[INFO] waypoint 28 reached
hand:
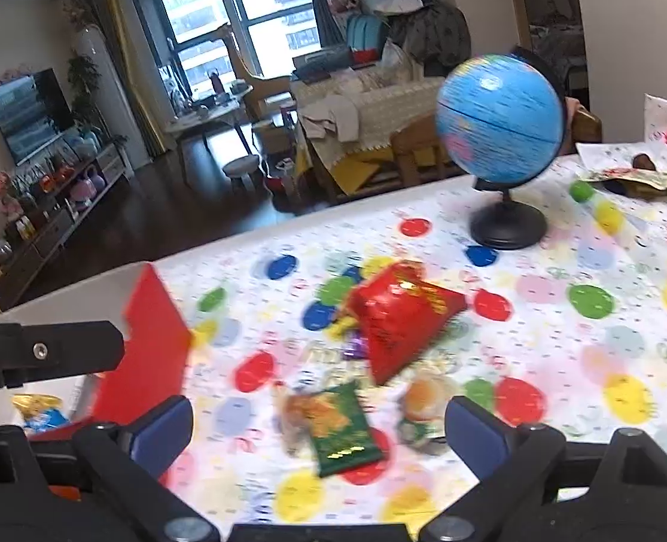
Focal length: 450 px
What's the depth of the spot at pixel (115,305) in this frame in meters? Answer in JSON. {"value_m": 0.45}
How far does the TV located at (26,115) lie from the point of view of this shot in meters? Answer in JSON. {"value_m": 2.94}
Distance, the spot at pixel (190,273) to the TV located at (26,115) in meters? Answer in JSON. {"value_m": 3.60}
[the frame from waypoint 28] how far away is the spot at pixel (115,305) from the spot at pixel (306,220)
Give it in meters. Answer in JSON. {"value_m": 0.30}
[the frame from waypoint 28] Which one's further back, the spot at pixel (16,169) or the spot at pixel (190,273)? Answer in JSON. {"value": "spot at pixel (16,169)"}
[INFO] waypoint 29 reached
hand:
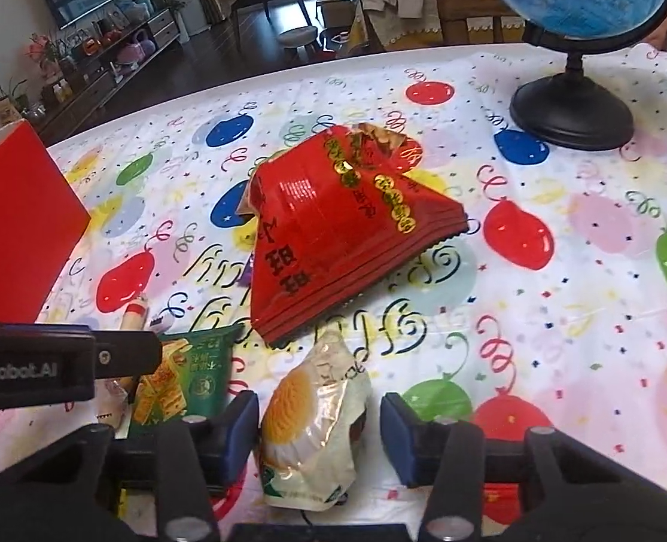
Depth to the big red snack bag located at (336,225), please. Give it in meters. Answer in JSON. {"value_m": 0.18}
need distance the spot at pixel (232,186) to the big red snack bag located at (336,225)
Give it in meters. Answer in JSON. {"value_m": 0.15}
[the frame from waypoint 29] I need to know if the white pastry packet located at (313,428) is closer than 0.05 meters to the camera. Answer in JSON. {"value": false}
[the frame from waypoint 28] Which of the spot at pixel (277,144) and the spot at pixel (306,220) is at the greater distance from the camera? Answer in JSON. {"value": "spot at pixel (277,144)"}
